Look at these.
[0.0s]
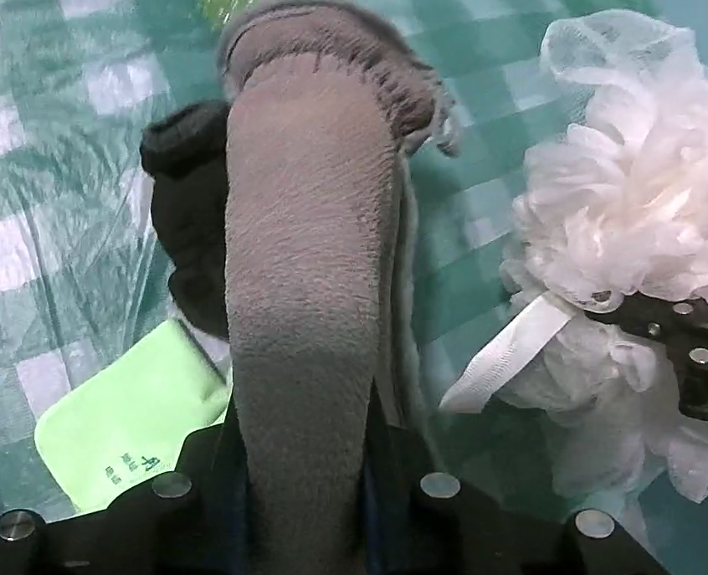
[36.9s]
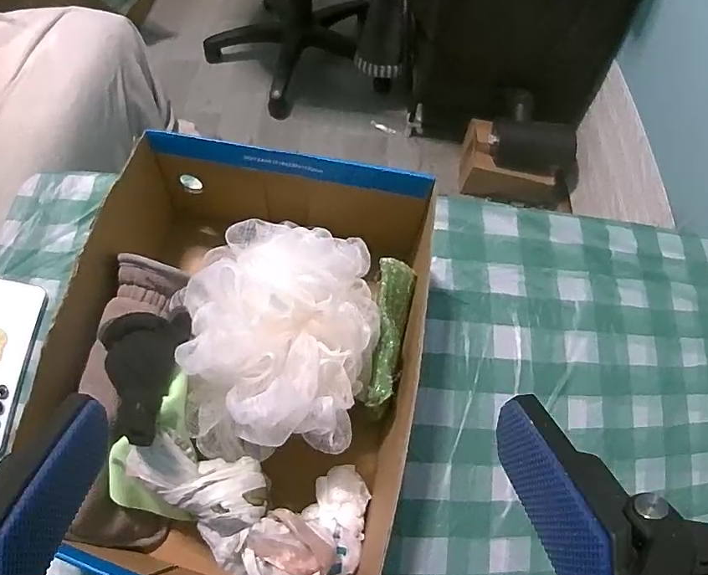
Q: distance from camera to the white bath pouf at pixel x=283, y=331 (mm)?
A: About 300 millimeters
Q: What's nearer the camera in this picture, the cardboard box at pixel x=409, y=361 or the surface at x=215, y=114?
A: The cardboard box at pixel x=409, y=361
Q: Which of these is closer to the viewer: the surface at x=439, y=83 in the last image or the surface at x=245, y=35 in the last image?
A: The surface at x=439, y=83 in the last image
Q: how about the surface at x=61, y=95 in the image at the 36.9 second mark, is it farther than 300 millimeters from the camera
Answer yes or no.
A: Yes
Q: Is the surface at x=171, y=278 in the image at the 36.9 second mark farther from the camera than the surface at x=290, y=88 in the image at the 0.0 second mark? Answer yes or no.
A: Yes
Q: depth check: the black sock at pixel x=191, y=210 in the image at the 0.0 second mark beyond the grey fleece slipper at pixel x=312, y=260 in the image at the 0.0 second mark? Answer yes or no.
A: Yes
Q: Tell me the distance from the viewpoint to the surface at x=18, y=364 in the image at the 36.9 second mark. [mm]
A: About 376 millimeters
